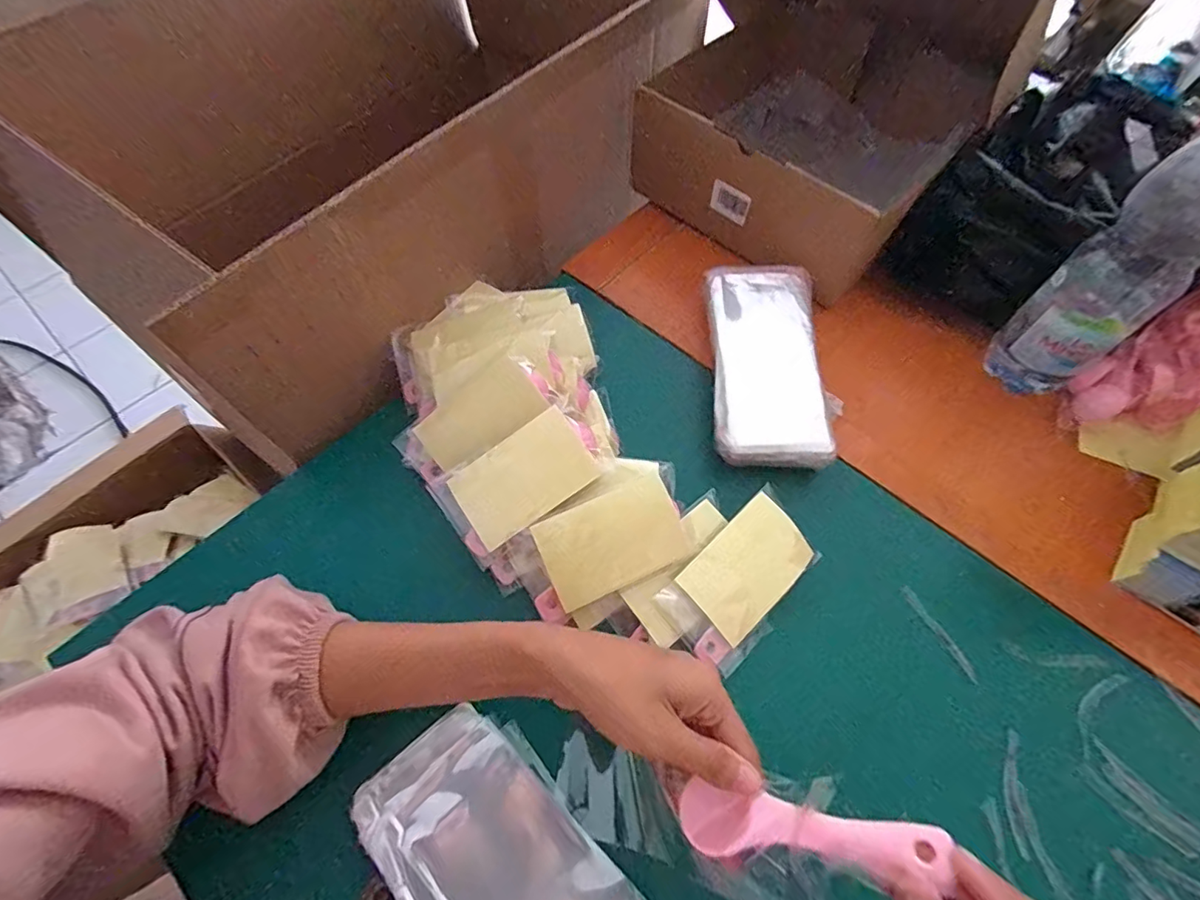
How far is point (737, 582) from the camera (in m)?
0.354
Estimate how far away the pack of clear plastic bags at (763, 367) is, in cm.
44.0
